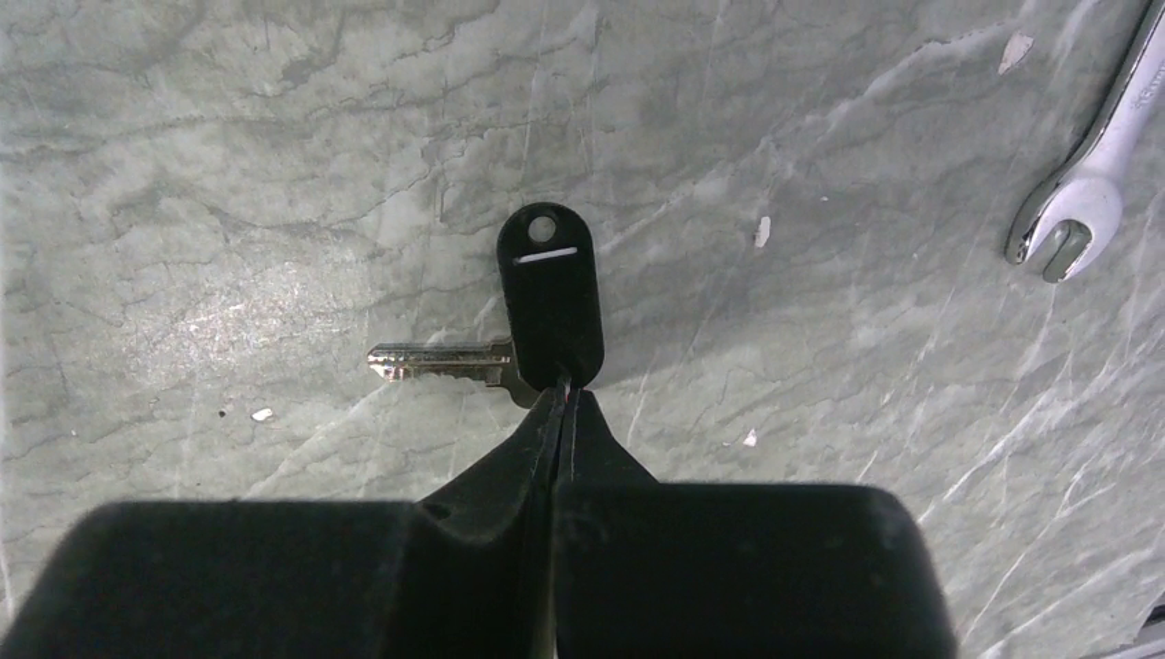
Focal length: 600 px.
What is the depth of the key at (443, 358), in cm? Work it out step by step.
Physical span ≈ 3.4 cm
Edges: (376, 346), (516, 372)
Apparent span = √((516 - 376)² + (372 - 346)²) = 142 px
Depth = focal length × physical span / apparent span = 600 × 3.4 / 142 = 14.4 cm
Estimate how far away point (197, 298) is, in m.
0.124
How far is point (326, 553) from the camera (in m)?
0.032
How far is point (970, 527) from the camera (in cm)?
24.0
